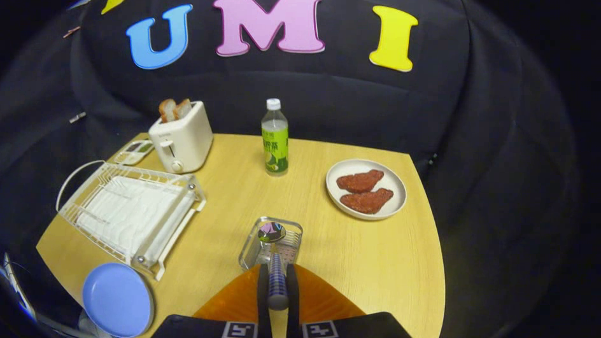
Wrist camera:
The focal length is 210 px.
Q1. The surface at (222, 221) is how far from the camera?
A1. 41.0 centimeters

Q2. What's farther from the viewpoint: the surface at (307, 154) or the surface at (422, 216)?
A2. the surface at (307, 154)

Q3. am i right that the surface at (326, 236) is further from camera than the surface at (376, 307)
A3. yes

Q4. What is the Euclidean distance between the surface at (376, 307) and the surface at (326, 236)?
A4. 19.0 centimeters

